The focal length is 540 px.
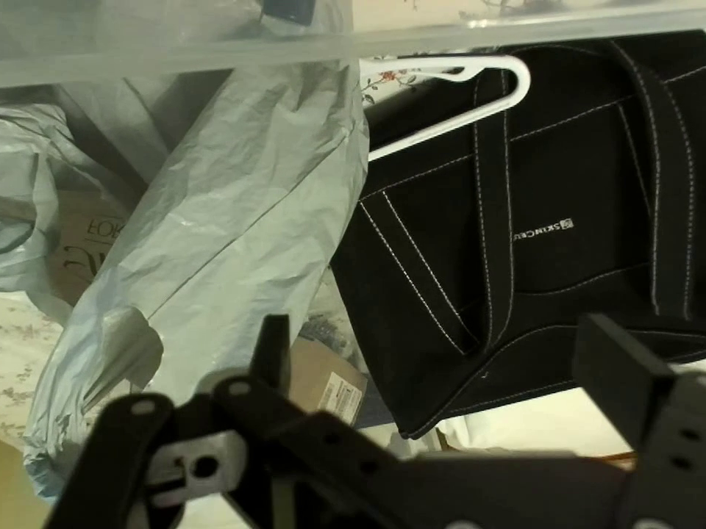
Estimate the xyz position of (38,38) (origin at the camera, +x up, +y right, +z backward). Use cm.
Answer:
(14.7, -20.4, -34.5)

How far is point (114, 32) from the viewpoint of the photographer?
343 millimetres

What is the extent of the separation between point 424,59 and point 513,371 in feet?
1.10

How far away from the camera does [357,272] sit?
559mm

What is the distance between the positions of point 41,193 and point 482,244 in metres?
0.36

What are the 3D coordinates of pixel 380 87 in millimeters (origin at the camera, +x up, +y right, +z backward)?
(159, 24, -487)

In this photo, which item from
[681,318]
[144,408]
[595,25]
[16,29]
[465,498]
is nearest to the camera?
[465,498]

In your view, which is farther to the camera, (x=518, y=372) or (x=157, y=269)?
(x=518, y=372)

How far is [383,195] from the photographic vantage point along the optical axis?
0.51 meters

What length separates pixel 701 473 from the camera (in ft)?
0.28

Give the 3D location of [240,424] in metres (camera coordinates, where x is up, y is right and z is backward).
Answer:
(-0.031, -0.022, -0.104)

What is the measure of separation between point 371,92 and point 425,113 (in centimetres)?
5.4

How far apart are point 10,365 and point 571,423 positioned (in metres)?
0.84

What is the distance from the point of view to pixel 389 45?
180 mm

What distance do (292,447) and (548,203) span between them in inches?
17.64

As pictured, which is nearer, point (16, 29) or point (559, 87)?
point (16, 29)

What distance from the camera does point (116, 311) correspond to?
0.27 m

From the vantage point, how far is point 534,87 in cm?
44.8

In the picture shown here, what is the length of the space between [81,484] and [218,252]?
0.22m

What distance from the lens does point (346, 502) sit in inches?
3.12

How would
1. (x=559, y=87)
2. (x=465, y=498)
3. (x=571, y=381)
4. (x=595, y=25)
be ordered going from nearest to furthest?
(x=465, y=498), (x=595, y=25), (x=559, y=87), (x=571, y=381)

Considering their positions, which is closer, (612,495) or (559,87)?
(612,495)

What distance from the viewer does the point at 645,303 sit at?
0.54 meters
